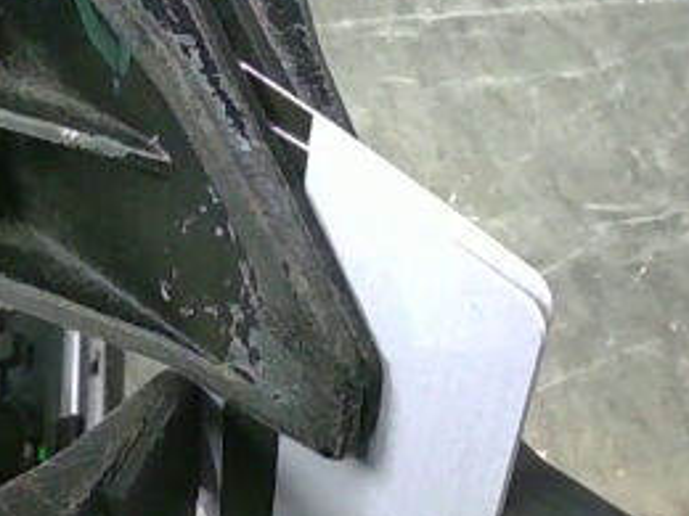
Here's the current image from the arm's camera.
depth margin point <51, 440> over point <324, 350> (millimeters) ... 423
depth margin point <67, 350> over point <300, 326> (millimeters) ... 447
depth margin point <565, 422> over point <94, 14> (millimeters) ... 280
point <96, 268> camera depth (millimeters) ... 133
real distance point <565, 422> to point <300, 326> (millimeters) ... 318
